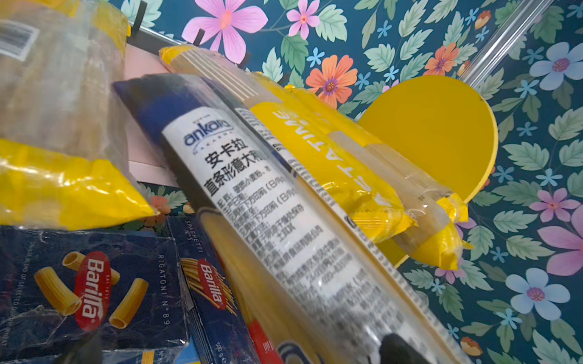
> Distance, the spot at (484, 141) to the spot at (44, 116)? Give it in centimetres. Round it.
Approx. 43 centimetres
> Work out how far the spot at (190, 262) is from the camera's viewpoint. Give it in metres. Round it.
Approx. 0.40 metres
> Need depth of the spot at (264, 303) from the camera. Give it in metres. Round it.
Approx. 0.12 metres
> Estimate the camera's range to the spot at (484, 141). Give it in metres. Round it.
Approx. 0.38 metres
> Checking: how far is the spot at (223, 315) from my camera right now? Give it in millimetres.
Approx. 363 millimetres
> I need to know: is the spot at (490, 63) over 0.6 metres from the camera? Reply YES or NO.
YES
